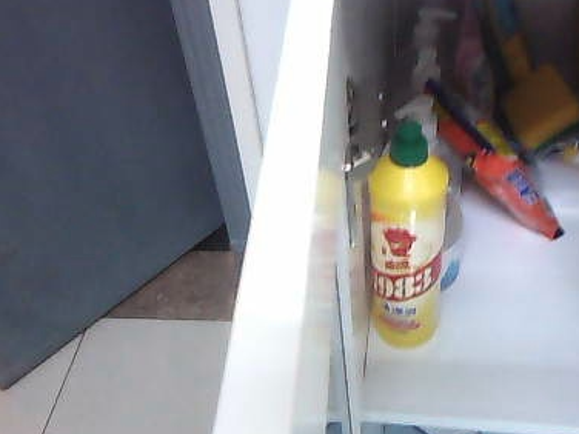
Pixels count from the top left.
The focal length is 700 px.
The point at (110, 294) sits 1.47 m from the camera.
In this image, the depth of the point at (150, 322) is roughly 1.46 m.
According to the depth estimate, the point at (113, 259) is 1.43 m from the camera.
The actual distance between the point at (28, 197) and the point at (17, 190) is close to 0.03 m.
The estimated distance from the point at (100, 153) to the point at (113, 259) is 0.24 m.
